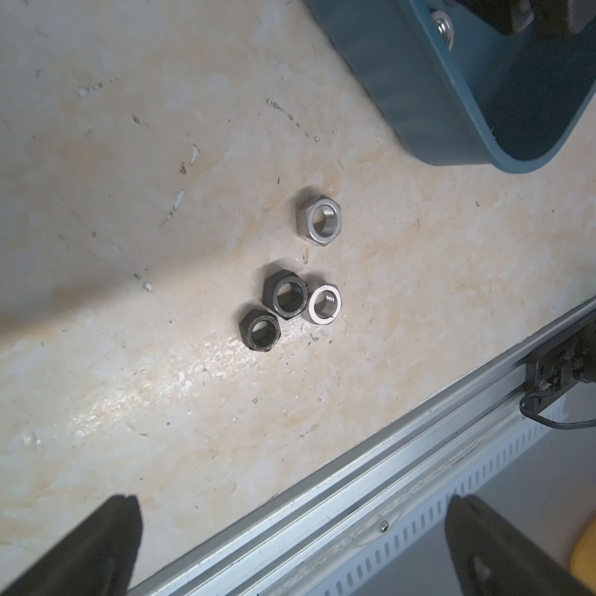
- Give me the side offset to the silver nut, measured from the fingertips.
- right by 0.8 in
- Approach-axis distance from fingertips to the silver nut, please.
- 5.5 in
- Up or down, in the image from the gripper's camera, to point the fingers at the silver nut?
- up
